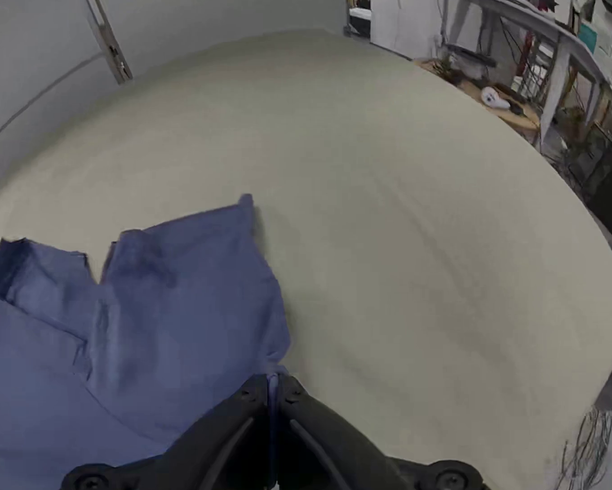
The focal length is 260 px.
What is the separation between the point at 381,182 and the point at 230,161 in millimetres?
164

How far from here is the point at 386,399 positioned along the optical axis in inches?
5.66

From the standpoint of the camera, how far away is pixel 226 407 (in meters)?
0.07

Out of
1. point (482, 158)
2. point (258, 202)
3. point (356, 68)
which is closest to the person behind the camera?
point (258, 202)

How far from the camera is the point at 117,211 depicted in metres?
0.24

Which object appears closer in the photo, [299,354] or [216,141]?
[299,354]

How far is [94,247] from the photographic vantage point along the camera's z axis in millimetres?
214

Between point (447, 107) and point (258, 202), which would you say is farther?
point (447, 107)

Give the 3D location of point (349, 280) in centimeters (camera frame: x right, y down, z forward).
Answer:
(3.3, 2.6, 19.1)

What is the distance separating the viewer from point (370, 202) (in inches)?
9.19

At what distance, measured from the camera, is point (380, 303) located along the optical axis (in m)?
0.18

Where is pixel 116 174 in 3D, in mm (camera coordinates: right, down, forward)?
(-255, -106, 279)

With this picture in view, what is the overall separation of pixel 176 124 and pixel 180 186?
158 mm

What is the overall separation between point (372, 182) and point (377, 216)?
4.3 centimetres

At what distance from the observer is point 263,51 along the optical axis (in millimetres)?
538

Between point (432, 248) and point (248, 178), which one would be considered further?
point (248, 178)

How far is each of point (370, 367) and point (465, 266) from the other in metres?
0.12

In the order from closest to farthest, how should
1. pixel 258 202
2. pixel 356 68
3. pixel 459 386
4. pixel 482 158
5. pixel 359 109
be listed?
pixel 459 386
pixel 258 202
pixel 482 158
pixel 359 109
pixel 356 68

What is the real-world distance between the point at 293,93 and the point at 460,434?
1.497 feet

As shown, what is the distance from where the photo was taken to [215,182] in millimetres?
254

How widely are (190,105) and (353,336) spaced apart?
426 millimetres

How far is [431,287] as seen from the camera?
0.614ft

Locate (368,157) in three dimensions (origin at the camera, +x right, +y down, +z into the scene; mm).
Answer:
(70, -96, 269)
